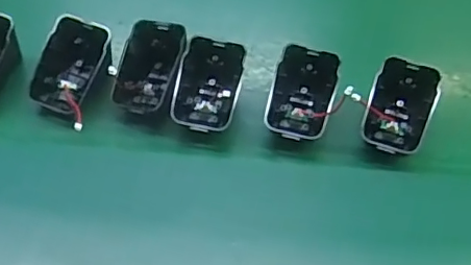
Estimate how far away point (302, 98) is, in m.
0.421
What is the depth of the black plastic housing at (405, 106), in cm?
43.1
